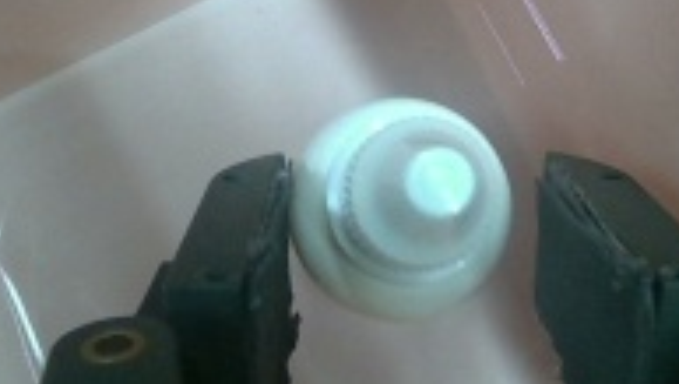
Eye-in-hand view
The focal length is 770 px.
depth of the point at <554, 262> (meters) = 0.095
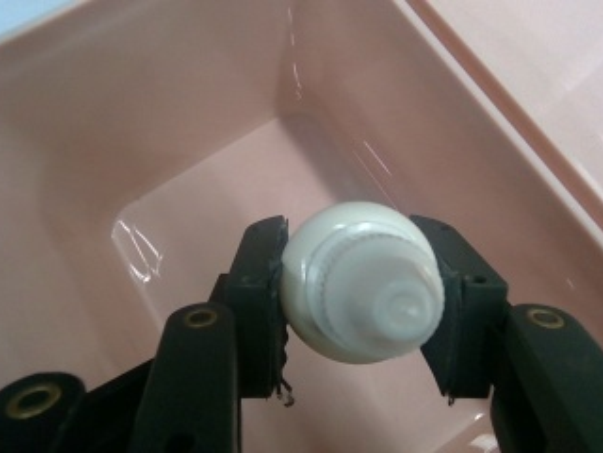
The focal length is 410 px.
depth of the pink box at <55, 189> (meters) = 0.190
